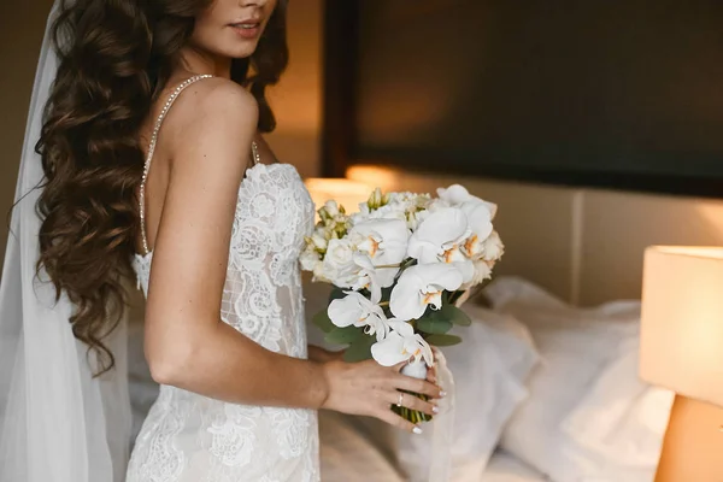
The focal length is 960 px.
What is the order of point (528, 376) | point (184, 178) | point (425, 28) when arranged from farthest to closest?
point (425, 28) > point (528, 376) > point (184, 178)

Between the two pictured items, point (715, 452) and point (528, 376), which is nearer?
point (715, 452)

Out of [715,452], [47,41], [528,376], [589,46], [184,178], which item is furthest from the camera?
[589,46]

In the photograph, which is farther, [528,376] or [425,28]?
[425,28]

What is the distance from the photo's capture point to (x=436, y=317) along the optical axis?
1.77 meters

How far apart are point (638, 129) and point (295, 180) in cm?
155

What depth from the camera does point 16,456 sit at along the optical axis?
1.91 m

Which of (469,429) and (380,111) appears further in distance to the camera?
(380,111)

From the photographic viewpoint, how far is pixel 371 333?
1.71 metres

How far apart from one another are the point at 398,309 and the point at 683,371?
790mm

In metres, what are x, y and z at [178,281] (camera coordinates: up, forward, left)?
(-0.06, 1.48, 0.28)

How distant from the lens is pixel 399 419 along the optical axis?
5.92ft

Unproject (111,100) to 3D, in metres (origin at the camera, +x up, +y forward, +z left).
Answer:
(0.24, 1.67, 0.43)

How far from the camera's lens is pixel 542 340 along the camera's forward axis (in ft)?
8.77

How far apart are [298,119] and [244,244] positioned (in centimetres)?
267

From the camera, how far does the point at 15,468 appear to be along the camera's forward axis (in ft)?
6.28

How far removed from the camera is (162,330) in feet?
4.91

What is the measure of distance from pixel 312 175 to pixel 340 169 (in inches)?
6.0

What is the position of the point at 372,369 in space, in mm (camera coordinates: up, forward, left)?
(-238, 1786, -21)

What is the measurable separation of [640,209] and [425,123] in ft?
3.73

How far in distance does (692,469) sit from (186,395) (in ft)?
3.99

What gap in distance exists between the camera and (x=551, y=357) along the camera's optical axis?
2.60 metres

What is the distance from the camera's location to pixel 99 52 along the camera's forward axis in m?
1.67
